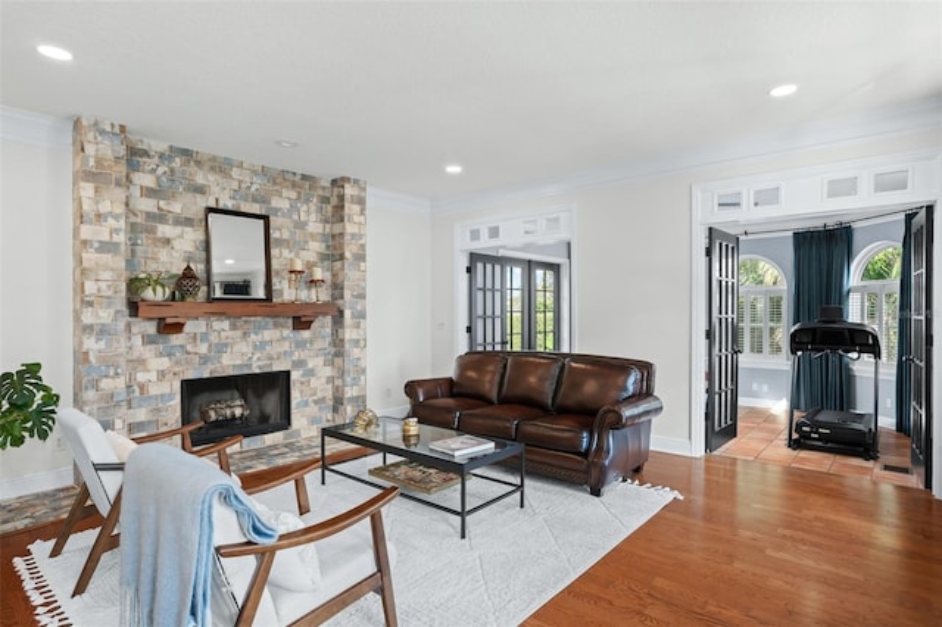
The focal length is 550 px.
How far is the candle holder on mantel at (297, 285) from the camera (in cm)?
551.2
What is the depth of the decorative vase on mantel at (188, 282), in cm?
459.8
